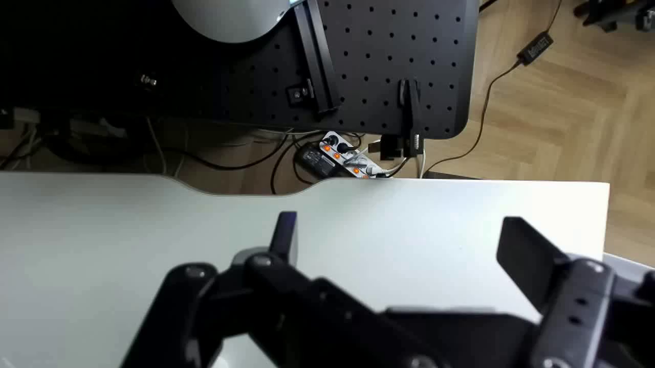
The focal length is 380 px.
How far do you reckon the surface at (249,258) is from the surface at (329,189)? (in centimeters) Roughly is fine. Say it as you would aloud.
Forty-seven centimetres.
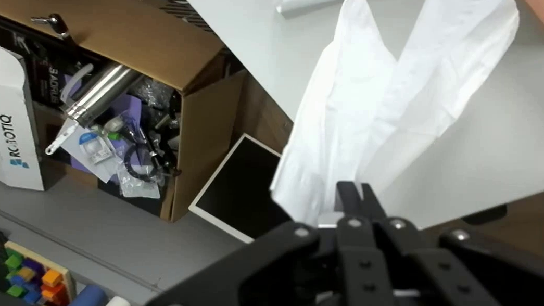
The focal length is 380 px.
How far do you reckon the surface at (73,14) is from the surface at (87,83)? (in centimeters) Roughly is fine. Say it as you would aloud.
Twenty centimetres.
